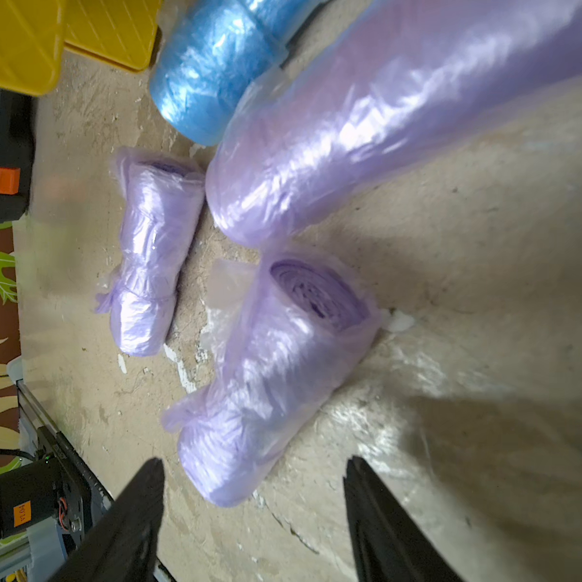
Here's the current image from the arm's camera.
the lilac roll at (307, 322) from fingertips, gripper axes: 14 millimetres right / 41 millimetres up / 13 millimetres forward
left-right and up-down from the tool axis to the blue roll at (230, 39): 8 millimetres left / 109 millimetres up
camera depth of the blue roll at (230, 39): 107 millimetres
